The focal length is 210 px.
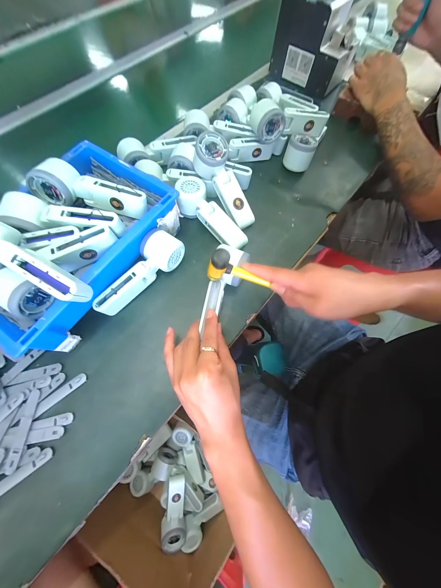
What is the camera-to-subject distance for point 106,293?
12.56 inches

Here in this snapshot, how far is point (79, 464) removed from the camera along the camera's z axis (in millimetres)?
273

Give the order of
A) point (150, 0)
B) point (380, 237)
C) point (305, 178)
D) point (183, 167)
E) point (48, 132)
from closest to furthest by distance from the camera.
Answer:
point (183, 167) → point (305, 178) → point (380, 237) → point (150, 0) → point (48, 132)

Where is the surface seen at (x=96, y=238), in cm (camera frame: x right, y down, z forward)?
(-16.9, -7.6, 28.3)

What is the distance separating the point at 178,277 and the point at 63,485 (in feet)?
1.050

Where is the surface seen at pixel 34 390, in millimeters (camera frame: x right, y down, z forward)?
(-268, 139, 299)

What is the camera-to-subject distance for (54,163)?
1.001 ft

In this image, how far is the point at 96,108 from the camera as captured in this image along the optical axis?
4.462 ft

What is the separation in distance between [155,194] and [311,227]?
305 millimetres

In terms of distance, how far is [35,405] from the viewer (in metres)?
0.292

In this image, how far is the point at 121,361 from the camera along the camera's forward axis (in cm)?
31.7

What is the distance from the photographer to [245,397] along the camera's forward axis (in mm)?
478

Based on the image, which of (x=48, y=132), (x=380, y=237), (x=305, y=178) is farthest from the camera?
(x=48, y=132)

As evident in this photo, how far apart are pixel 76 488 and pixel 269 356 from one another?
49.3 cm

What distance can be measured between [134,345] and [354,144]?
0.685 meters

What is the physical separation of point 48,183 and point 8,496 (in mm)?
417

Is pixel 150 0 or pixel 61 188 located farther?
pixel 150 0

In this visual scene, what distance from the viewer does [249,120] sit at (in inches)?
18.06

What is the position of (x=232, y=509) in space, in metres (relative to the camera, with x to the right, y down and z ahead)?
(0.014, 0.243, 0.234)

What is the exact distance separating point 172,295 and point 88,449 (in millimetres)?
242

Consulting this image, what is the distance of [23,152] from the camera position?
3.913 feet

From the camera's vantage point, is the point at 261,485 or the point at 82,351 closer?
the point at 261,485
